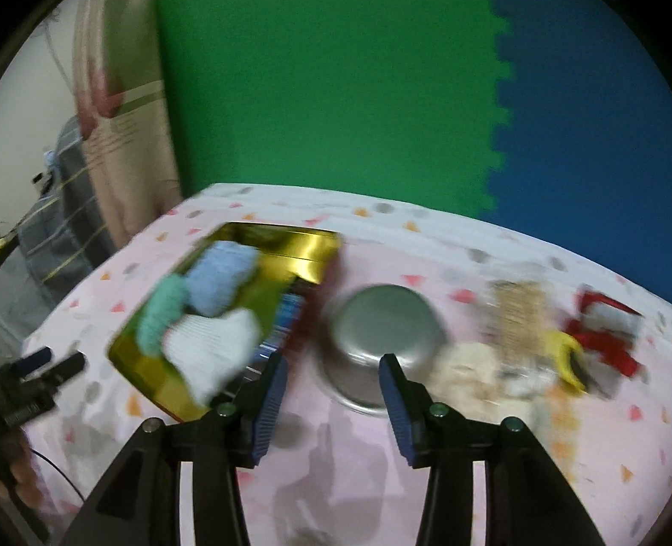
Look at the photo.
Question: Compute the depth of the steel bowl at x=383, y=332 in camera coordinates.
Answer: 19.4 cm

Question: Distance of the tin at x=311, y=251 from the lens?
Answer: 31.8 cm

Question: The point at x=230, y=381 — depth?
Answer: 18.4 cm

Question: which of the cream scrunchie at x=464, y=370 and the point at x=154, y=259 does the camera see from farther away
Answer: the point at x=154, y=259

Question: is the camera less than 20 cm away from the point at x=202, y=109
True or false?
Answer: false

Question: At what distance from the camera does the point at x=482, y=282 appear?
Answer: 28.0 cm

